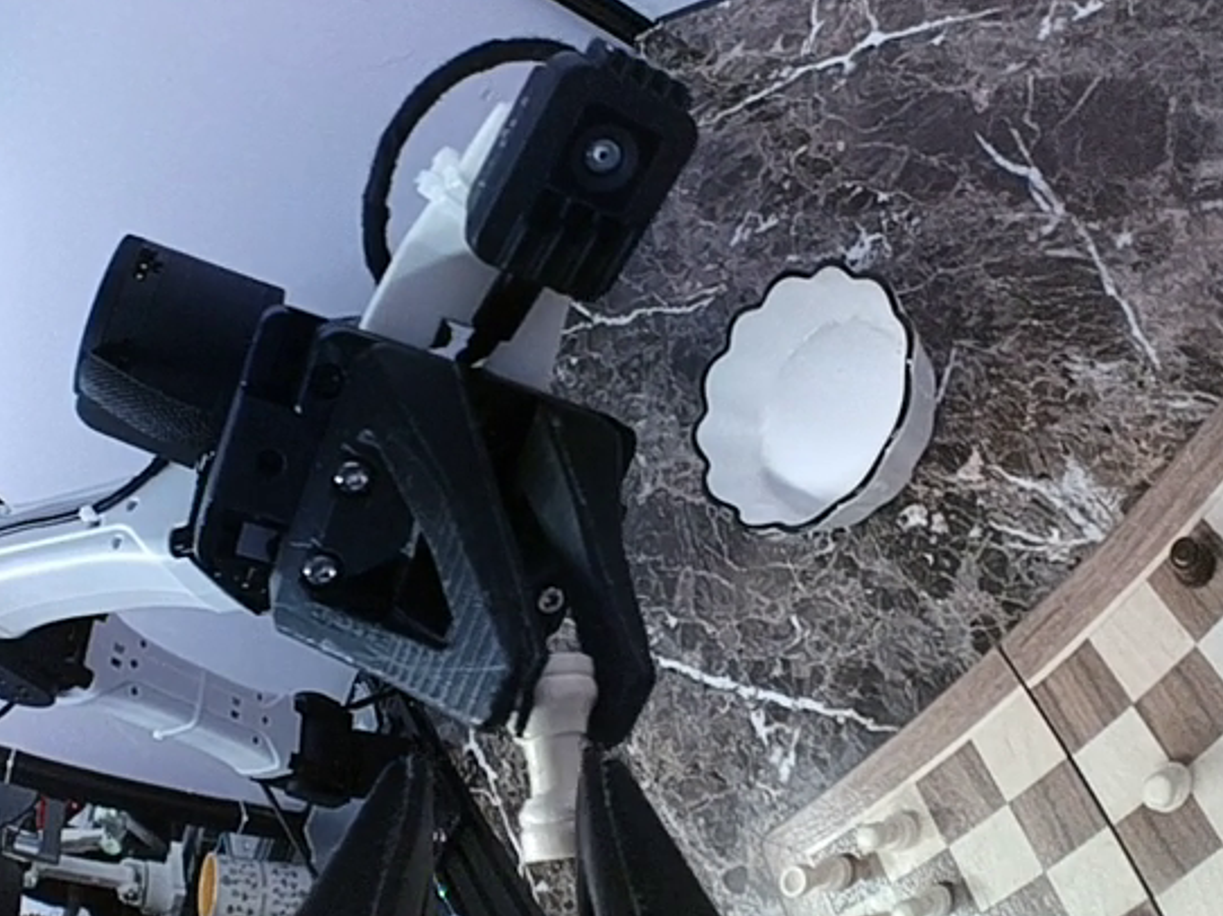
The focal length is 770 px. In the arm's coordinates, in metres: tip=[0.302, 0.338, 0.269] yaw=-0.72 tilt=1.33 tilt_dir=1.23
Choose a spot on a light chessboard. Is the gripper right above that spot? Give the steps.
Light chessboard: at (1023, 770)
Where the gripper would land: (1072, 787)
Error right in the picture ≈ -0.018 m
Error up in the picture ≈ 0.012 m
Picture right, in the arm's axes = (cos(yaw), sin(yaw)) = (cos(-0.72), sin(-0.72)) = (0.752, -0.659)
Picture up, in the arm's axes = (-sin(yaw), cos(yaw)) = (0.659, 0.752)
Move = error right · picture right + error up · picture up = -0.018 · (0.752, -0.659) + 0.012 · (0.659, 0.752) = (-0.006, 0.021) m
Target = tip + move = (0.302, 0.338) + (-0.006, 0.021) = (0.296, 0.359) m
Distance to move = √((-0.006)² + 0.021²) = 0.022 m
Lined up (within 0.02 m)? 0.022 ≥ 0.02, so no
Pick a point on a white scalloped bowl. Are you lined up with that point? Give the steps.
White scalloped bowl: at (817, 427)
Where the gripper would land: (1072, 787)
Error right in the picture ≈ -0.076 m
Error up in the picture ≈ 0.211 m
Picture right, in the arm's axes = (cos(yaw), sin(yaw)) = (cos(-0.72), sin(-0.72)) = (0.752, -0.659)
Picture up, in the arm's axes = (-sin(yaw), cos(yaw)) = (0.659, 0.752)
Move = error right · picture right + error up · picture up = -0.076 · (0.752, -0.659) + 0.211 · (0.659, 0.752) = (0.082, 0.209) m
Target = tip + move = (0.302, 0.338) + (0.082, 0.209) = (0.384, 0.547) m
Distance to move = √(0.082² + 0.209²) = 0.225 m
Lined up (within 0.02 m)? 0.225 ≥ 0.02, so no
